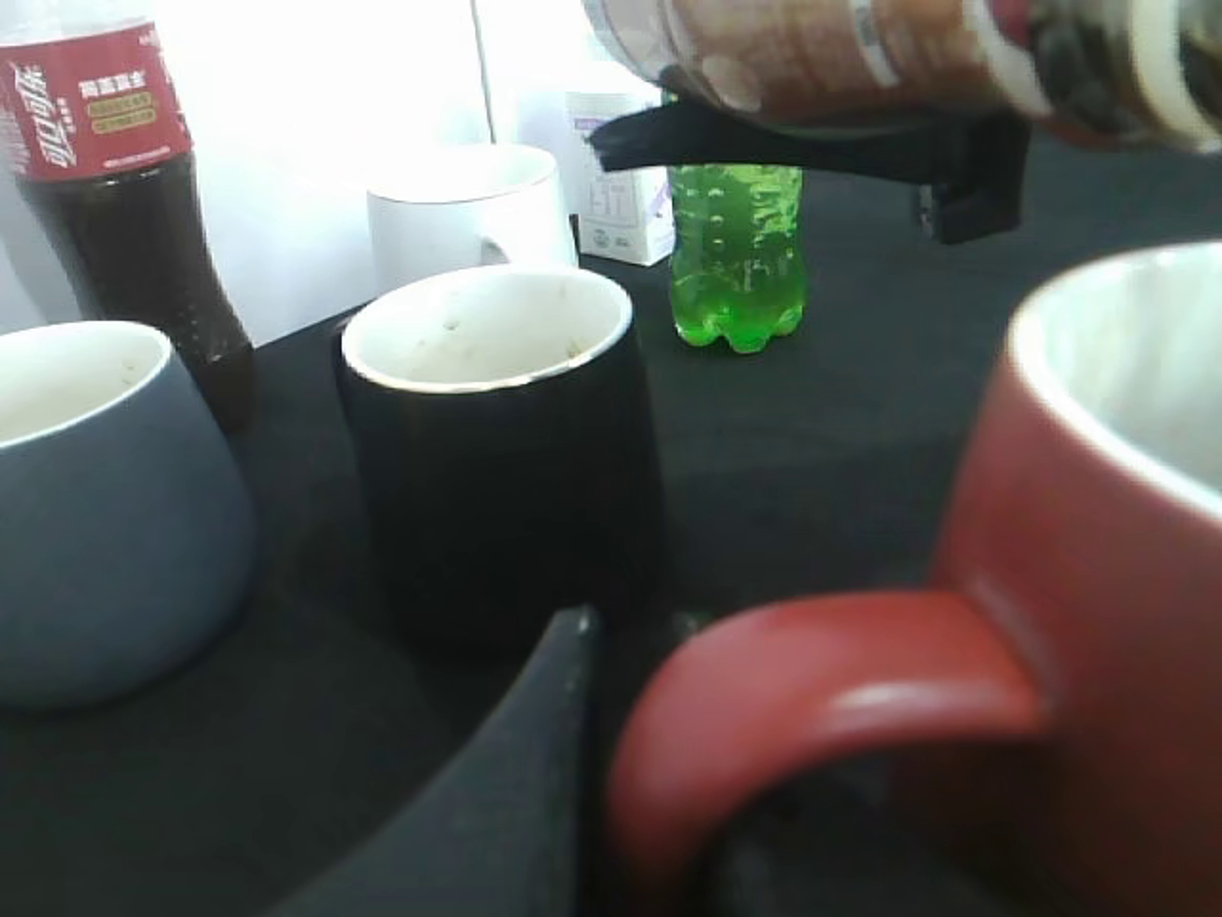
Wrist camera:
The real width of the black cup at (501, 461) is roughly 3.1 in.
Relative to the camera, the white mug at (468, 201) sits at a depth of 14.1 in.
